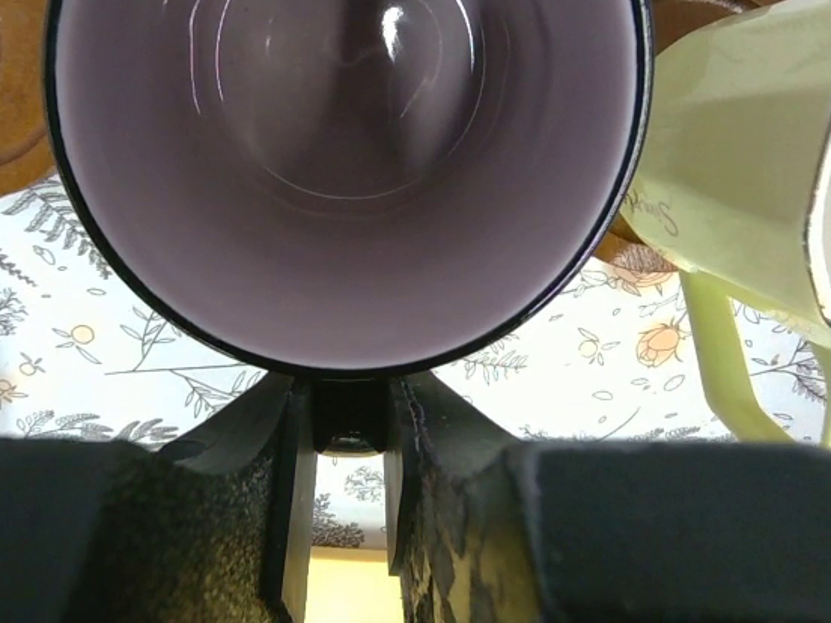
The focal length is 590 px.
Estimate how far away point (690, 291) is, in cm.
18.5
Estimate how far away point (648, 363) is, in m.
0.245
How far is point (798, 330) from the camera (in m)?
0.134
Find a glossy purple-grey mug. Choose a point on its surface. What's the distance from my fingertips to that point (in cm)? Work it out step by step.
Where the fingertips would meet: at (351, 342), depth ~ 14.9 cm
Glossy purple-grey mug: at (347, 122), depth ~ 16.4 cm
Forward = object depth - fingertip depth = 16.4 - 14.9 = 1.5 cm
Right of the fingertips ~ -0.1 cm
Down from the fingertips ~ -5.9 cm
Distance = sqrt(forward**2 + right**2 + down**2) = sqrt(1.5**2 + (-0.1)**2 + (-5.9)**2) = 6.1 cm
